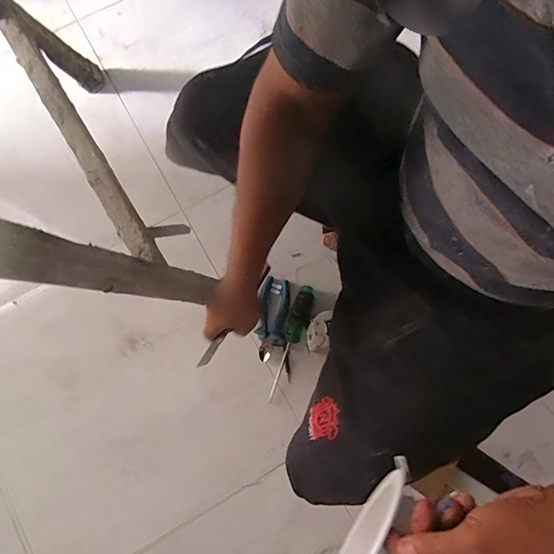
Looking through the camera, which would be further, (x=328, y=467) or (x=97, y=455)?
(x=97, y=455)

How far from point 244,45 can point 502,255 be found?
0.804 metres

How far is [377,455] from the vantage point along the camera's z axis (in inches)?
17.64

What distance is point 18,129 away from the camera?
829mm

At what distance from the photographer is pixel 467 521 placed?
10.99 inches

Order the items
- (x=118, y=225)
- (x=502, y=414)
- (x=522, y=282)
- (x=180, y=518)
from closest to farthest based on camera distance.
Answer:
(x=522, y=282)
(x=502, y=414)
(x=118, y=225)
(x=180, y=518)

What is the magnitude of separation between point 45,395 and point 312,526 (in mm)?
517

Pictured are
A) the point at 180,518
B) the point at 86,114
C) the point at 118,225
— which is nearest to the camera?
the point at 118,225

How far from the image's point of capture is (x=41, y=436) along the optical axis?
2.321 feet

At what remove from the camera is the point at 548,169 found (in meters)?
0.234

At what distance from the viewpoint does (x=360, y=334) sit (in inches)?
19.97

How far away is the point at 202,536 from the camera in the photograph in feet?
2.248

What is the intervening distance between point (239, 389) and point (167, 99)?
0.605 meters

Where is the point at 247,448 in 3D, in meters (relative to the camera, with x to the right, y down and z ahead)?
(-0.051, 0.301, 0.713)

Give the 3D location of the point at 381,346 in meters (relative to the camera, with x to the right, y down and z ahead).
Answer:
(0.125, 0.083, 0.488)

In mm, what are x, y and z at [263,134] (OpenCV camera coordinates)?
(-14, -140, 398)

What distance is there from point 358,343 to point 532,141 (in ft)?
1.042

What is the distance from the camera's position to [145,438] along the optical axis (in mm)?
731

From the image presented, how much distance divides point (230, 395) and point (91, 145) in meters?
0.466

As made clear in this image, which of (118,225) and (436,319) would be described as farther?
(118,225)

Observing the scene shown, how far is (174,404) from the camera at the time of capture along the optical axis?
74.4 cm

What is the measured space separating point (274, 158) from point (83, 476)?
64.3 centimetres
